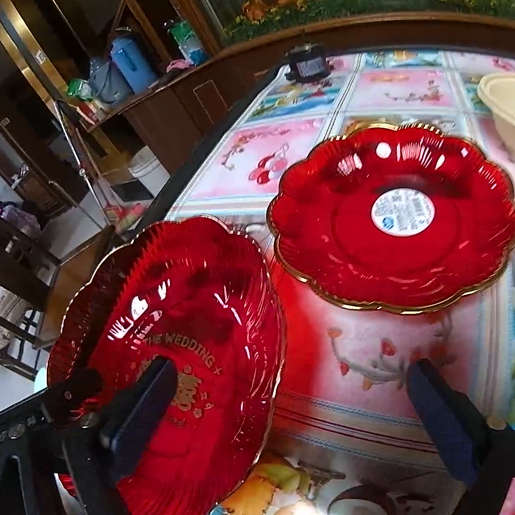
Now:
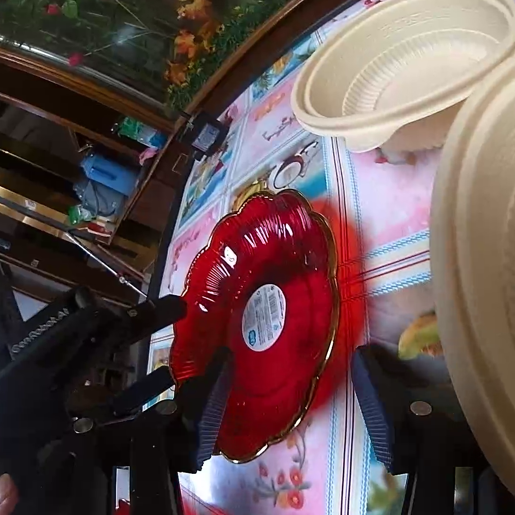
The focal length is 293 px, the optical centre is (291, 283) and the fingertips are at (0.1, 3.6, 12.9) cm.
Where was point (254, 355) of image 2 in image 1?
[394, 235]
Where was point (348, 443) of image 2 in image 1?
[493, 323]
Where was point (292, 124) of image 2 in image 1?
[423, 101]
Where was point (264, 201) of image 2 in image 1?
[431, 134]
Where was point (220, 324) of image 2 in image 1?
[345, 201]
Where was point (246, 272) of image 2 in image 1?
[387, 170]
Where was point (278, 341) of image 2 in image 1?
[423, 233]
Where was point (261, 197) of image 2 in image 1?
[427, 130]
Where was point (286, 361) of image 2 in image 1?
[436, 250]
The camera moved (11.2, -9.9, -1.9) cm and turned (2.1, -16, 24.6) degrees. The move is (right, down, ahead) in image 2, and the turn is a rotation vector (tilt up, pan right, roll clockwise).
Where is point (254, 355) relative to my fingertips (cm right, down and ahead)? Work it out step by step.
Match in image 1: (394, 235)
Lens distortion: small
Without the rotation = (394, 235) rotated by (-2.1, 16, -24.6) degrees = (461, 178)
Parallax in x = 461 - 254 = 207 px
Pixels from centre = 461 - 291 = 170 px
Depth = (focal length × move right - pixels from centre × move ahead) / parallax = (293 × 11.2 - 170 × (-1.9)) / 207 = (3281.6 - (-323)) / 207 = 3604.6 / 207 = 17.4 cm
Right of the camera = (x - centre x) × depth / focal length = (254 - 291) × 17.4 / 293 = -2.2 cm
Down from the camera = (y - centre y) × depth / focal length = (355 - 283) × 17.4 / 293 = 4.3 cm
Offset = (right, down, depth) - fingertips = (-2.2, 4.3, 17.4) - (0.1, 3.6, 12.9) = (-2.3, 0.7, 4.5) cm
Would the fingertips close on that exact spot? no
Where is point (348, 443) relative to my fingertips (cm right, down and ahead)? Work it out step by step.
Match in image 1: (493, 323)
Lens distortion: too large to triangulate
Estimated depth ≈ 11.0 cm
Right of the camera ≈ 2.5 cm
Down from the camera ≈ 6.8 cm
Offset = (right, down, depth) - fingertips = (2.5, 6.8, 11.0) - (0.1, 3.6, 12.9) = (2.4, 3.2, -1.9) cm
Would the fingertips close on that exact spot? no
